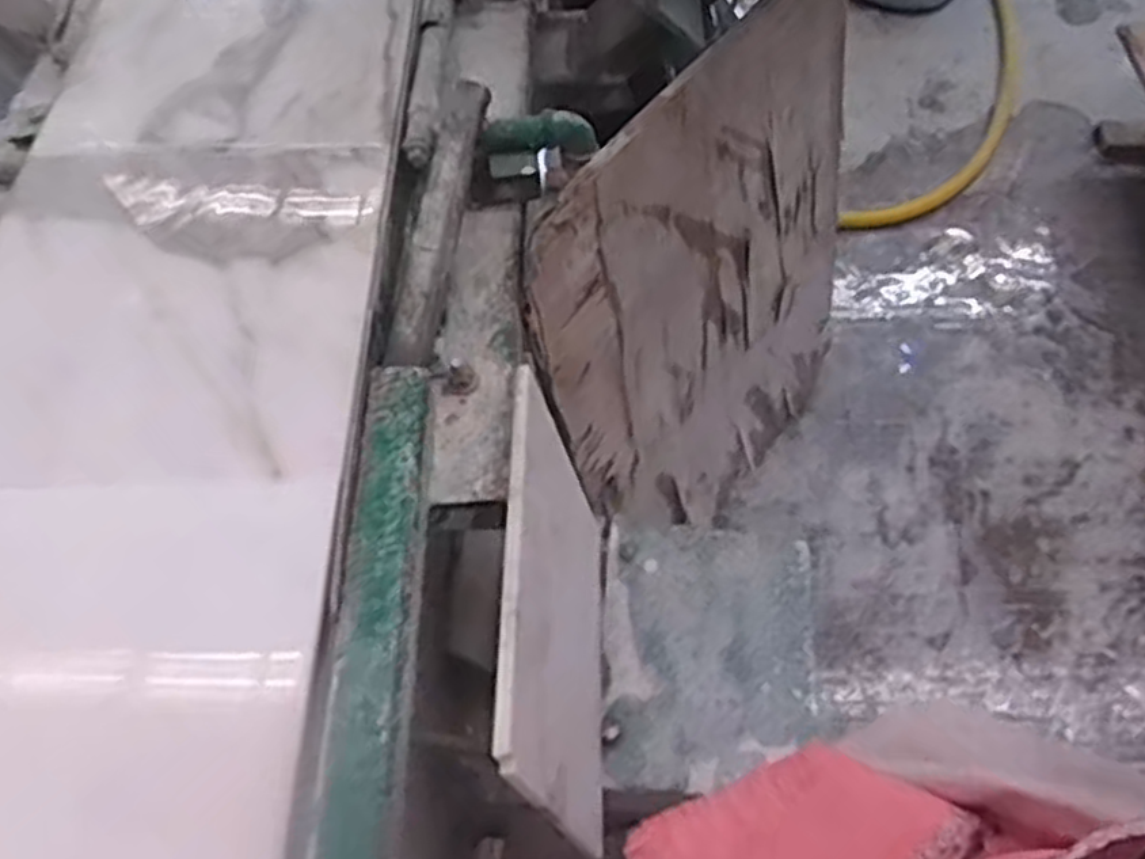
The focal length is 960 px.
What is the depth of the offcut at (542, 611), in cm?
81.8
